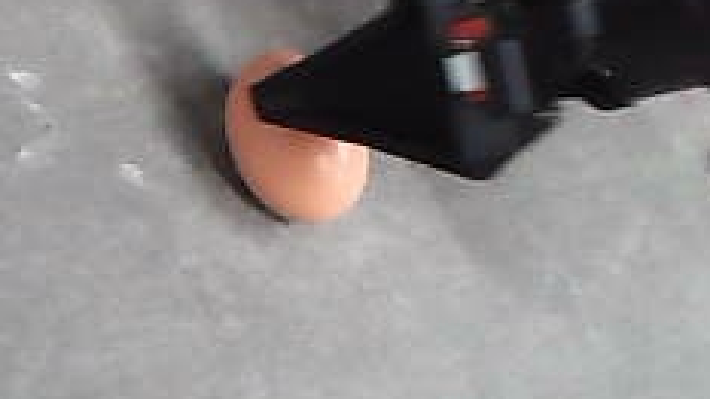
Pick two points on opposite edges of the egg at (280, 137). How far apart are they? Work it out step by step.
Real span ≈ 5.5 cm
Edge pixels: (237, 78), (338, 215)
Apparent span = √((338 - 237)² + (215 - 78)²) = 170 px
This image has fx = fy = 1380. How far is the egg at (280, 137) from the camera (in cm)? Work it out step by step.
Depth = focal length · real span / apparent span = 1380 · 5.5 / 170 = 44.6 cm
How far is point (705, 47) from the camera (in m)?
0.382
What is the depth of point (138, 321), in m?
0.405
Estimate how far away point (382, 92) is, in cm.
41.7
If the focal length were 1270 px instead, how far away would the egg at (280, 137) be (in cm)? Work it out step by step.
Depth = focal length · real span / apparent span = 1270 · 5.5 / 170 = 41.1 cm
